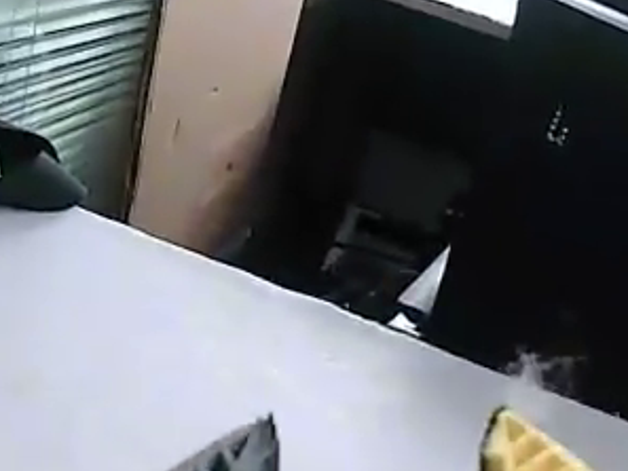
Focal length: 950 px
The spot at pixel x=590, y=229 lies at roughly 585 millimeters from the camera.
Measured from the camera, the spot at pixel x=146, y=58 is 1029 millimeters away.
From the viewpoint of this photo, the spot at pixel x=366, y=391 is 469 millimeters away.
From the viewpoint of this photo, the spot at pixel x=123, y=106 is 1045 millimeters away.
The spot at pixel x=178, y=184 appears at a camera distance of 1205 millimeters.
Seen from the camera, the spot at pixel x=597, y=11 lies at a depth of 507 millimeters.
